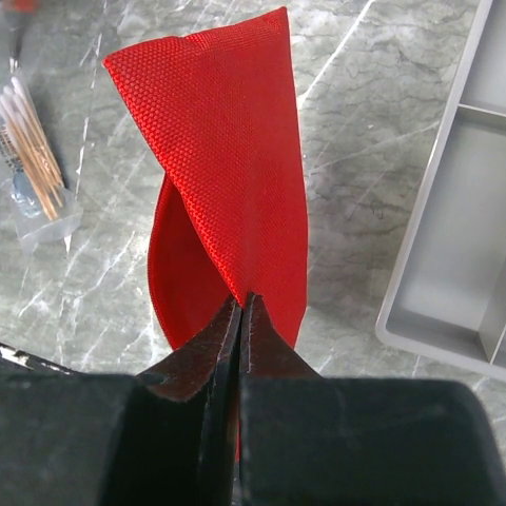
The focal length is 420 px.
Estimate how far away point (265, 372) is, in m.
0.079
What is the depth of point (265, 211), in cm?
15.2
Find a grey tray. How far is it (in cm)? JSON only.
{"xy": [487, 295], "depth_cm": 27.5}
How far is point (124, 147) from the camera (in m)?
0.318
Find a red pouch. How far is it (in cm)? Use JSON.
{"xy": [208, 95], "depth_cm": 11.8}
